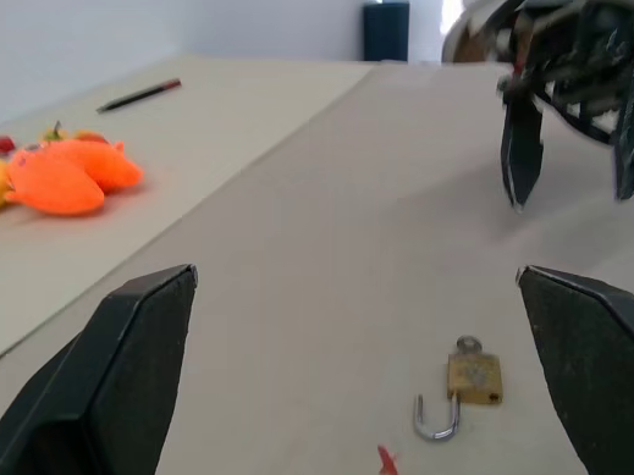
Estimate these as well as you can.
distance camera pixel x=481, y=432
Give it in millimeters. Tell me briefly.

Approximately 198 mm.

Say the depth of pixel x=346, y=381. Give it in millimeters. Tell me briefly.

About 227 mm from the camera.

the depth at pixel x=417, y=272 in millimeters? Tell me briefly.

Around 291 mm.

